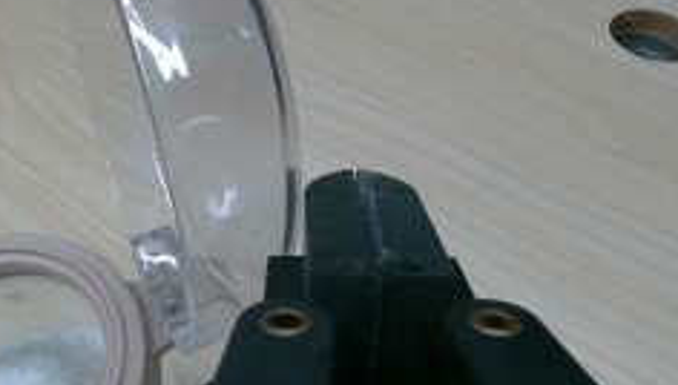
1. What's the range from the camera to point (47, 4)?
Approximately 38.3 cm.
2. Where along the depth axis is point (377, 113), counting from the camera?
Approximately 32.4 cm.
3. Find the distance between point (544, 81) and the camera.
Approximately 34.1 cm.
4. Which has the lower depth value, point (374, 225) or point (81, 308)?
Point (374, 225).
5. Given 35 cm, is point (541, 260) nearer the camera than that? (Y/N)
Y.
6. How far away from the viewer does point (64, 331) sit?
Approximately 17.3 cm.
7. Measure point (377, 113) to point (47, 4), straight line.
Approximately 22.7 cm.
